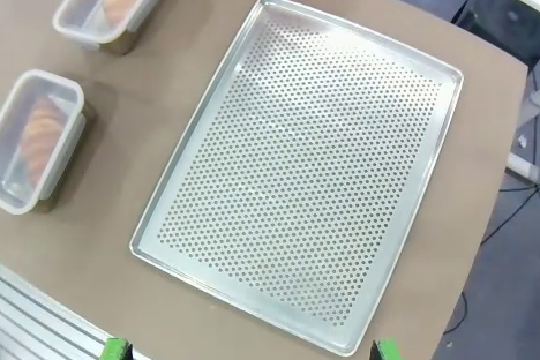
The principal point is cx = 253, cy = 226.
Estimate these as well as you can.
[request] What is the position of the bread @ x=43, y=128 expressed in the camera frame? Axes: x right, y down, z forward. Answer in m.
[reply] (-0.292, -0.136, 0.521)
